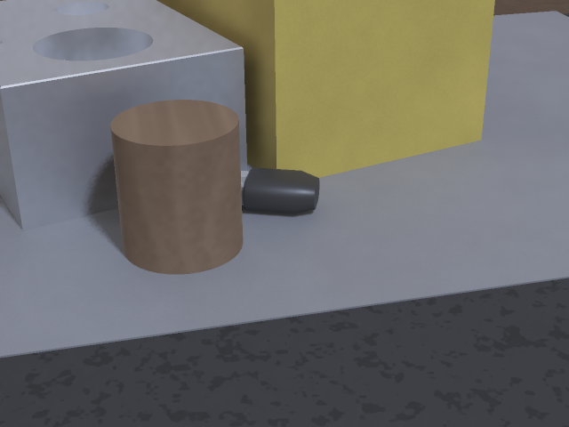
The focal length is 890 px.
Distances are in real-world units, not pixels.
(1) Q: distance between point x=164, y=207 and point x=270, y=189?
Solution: 5 centimetres
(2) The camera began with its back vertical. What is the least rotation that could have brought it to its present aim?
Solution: 27°
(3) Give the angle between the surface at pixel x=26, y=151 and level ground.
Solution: 90°
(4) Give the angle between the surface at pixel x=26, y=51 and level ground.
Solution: 0°
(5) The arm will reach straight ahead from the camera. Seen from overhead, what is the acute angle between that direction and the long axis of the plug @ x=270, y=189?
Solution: 80°
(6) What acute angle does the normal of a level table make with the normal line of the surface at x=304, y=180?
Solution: 15°
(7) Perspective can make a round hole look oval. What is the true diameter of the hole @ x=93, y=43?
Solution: 4 centimetres
